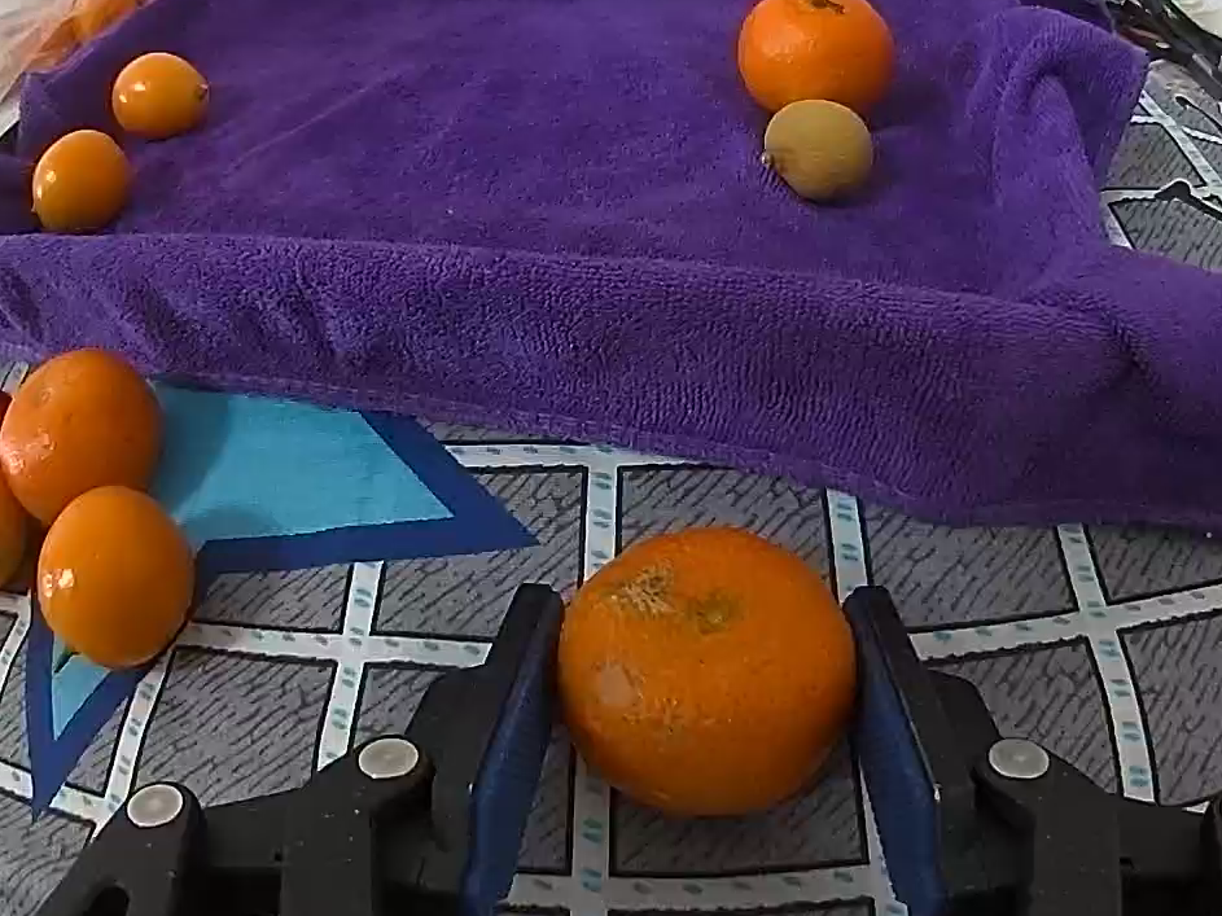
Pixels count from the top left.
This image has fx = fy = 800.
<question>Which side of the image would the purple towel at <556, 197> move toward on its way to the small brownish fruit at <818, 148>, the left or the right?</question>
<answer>right</answer>
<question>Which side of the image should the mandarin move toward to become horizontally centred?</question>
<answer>left</answer>
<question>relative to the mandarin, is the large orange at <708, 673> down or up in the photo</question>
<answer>down</answer>
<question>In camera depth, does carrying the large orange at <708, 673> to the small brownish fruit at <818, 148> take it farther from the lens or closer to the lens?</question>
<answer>farther</answer>
